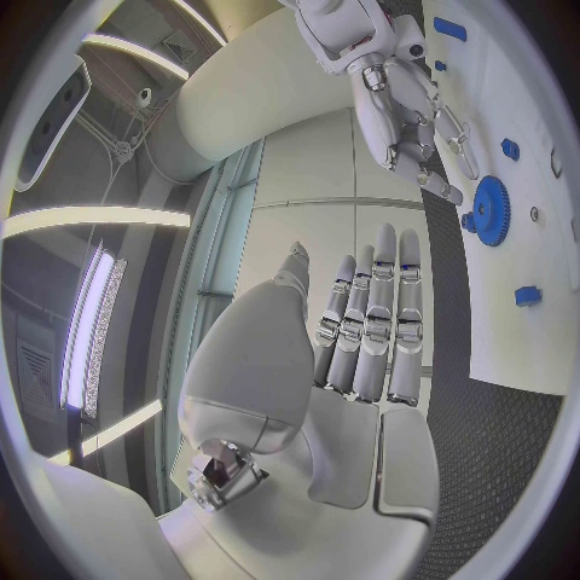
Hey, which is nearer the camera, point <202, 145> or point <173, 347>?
point <202, 145>
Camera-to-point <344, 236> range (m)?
around 0.91 m
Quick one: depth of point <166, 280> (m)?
around 1.52 m
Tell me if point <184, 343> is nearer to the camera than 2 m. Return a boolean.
true
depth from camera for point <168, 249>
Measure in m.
around 1.62 m
